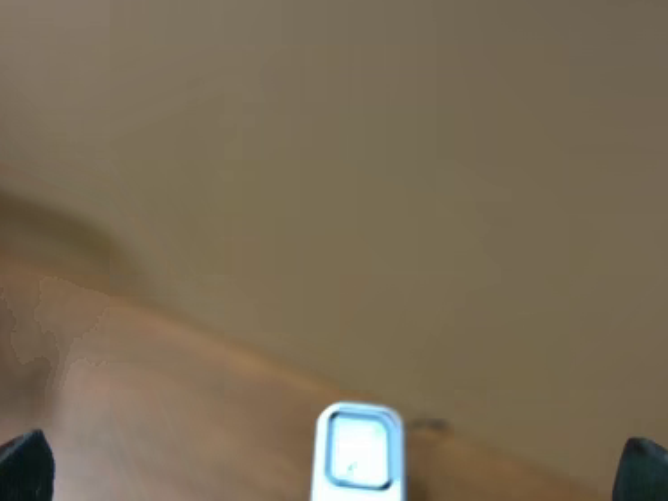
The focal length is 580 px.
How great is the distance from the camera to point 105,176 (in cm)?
79.3

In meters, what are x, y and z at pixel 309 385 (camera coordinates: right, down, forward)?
(-0.032, 0.181, 0.785)

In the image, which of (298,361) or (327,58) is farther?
(298,361)

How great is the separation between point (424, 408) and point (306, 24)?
1.584 feet

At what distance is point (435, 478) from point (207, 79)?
20.78 inches

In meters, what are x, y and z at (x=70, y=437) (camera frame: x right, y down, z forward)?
(-0.300, 0.213, 0.660)

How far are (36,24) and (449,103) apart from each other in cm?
52.8

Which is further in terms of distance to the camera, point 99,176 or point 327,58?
point 99,176

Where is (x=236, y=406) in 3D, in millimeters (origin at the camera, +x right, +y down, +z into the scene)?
(-123, 197, 733)

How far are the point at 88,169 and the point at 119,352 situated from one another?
0.255 metres

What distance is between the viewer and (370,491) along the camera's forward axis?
0.577m

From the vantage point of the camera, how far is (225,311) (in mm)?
816

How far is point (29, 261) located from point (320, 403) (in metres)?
0.540

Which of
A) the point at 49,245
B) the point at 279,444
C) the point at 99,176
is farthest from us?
the point at 49,245

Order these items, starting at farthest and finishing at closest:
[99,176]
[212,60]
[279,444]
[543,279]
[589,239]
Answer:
[99,176] → [279,444] → [212,60] → [543,279] → [589,239]

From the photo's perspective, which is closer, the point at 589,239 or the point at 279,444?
the point at 589,239

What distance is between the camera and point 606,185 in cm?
53.0

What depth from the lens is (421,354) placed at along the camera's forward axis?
711 mm

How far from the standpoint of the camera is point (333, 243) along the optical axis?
0.688 metres

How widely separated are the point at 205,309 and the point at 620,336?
0.532 metres

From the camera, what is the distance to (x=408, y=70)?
0.558 m

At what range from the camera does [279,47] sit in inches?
23.69

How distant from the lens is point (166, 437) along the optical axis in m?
0.677
